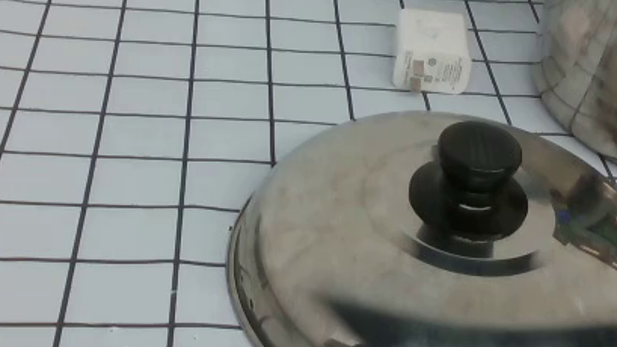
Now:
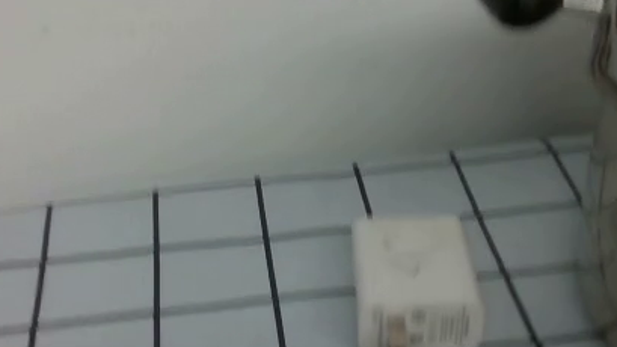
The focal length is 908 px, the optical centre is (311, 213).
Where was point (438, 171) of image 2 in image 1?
[453, 2]
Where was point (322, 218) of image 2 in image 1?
[375, 16]
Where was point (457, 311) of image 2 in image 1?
[455, 61]
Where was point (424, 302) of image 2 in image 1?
[437, 55]
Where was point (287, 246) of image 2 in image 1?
[351, 28]
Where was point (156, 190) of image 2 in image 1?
out of view
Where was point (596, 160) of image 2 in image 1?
out of view
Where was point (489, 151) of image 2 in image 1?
out of view
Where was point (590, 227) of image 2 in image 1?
[543, 27]
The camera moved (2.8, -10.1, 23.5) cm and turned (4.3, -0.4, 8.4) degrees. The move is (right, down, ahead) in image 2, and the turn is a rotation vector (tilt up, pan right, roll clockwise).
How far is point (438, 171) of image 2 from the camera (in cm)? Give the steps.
Match in image 1: (453, 2)
Lens distortion: small
With the camera's turn undone = (453, 2) rotated by (-4.3, 0.4, -8.4) degrees = (430, 54)
Shift in y = 54 − 171 = -117 px
Pixels from centre = 54 − 213 = -159 px
Depth = (focal length × move down − pixels from centre × move ahead) ÷ shift = (908 × (-10.1) − (-159) × 23.5) ÷ (-117) = (-9170.8 − (-3736.5)) ÷ (-117) = -5434.3 ÷ (-117) = 46.4 cm
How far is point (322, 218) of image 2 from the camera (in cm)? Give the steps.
Match in image 1: (375, 16)
Lens distortion: small
With the camera's turn undone = (375, 16) rotated by (-4.3, 0.4, -8.4) degrees = (356, 78)
Shift in y = 78 − 218 = -140 px
Pixels from centre = 78 − 213 = -135 px
Depth = (focal length × move down − pixels from centre × move ahead) ÷ shift = (908 × (-10.1) − (-135) × 23.5) ÷ (-140) = (-9170.8 − (-3172.5)) ÷ (-140) = -5998.3 ÷ (-140) = 42.8 cm
